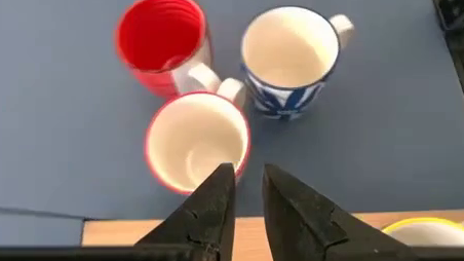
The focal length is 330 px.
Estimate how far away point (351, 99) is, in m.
0.374
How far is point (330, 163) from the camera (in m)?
0.355
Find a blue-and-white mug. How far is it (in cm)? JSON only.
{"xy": [294, 40], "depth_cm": 31.9}
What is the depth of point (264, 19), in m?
0.303
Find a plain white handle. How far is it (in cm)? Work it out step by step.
Location: (340, 20)
Endpoints: (338, 15), (348, 39)
Span in pixels = sqrt((348 - 338)^2 + (39 - 15)^2) = 26 px
Actual span ≈ 2.5 cm
Distance = focal length * actual span / span in pixels = 330 * 2.5 / 26 = 31.7 cm
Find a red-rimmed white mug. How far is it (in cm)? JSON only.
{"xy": [198, 131], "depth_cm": 30.8}
